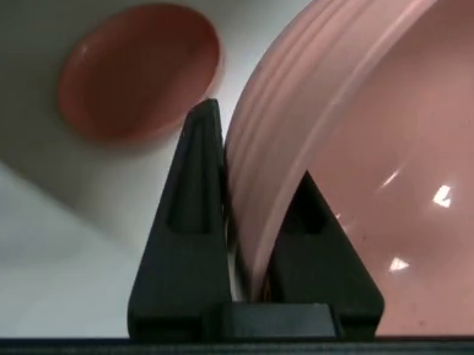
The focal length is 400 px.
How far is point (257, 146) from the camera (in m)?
0.082
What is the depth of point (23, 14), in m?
0.497
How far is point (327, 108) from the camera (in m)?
0.068
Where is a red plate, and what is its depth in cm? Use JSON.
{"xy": [139, 69], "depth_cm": 40.0}
